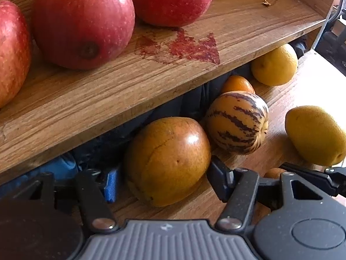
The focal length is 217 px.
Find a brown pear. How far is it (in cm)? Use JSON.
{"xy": [168, 160], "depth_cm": 12.2}
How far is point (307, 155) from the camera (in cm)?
16.4
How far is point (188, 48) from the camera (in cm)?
15.6
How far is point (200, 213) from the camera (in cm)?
14.6
